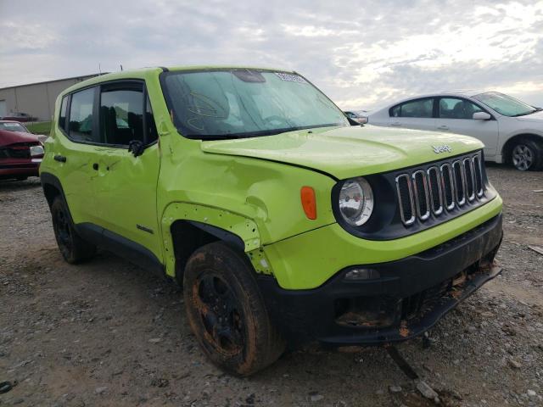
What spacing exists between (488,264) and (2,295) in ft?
13.4

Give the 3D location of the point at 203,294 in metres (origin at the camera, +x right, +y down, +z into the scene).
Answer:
(-0.41, 0.55, 2.87)

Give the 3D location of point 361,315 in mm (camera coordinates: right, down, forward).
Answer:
(431, 537, 2283)

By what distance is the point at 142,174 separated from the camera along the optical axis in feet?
10.4

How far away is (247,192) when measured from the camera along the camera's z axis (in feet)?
7.84

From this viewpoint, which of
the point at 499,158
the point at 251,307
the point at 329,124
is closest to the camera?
the point at 251,307

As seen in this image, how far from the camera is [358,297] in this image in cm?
220

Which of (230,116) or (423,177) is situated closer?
(423,177)

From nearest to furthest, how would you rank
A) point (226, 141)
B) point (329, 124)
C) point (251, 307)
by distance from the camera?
1. point (251, 307)
2. point (226, 141)
3. point (329, 124)

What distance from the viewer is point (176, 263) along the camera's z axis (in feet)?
9.91

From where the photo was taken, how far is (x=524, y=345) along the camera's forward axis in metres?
2.97

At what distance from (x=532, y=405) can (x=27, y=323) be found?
348cm

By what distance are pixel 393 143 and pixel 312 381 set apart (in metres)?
1.42

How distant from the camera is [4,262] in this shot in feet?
17.4

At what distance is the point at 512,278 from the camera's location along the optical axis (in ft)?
13.1

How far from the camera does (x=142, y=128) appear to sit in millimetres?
3287

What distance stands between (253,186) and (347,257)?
594 millimetres

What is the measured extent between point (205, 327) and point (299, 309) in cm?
88

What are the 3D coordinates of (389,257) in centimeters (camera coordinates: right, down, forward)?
(54, 25, 217)

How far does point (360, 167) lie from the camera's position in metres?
2.23

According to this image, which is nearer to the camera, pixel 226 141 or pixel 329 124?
pixel 226 141

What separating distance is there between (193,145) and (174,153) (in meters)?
0.15

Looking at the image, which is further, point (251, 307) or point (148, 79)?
point (148, 79)
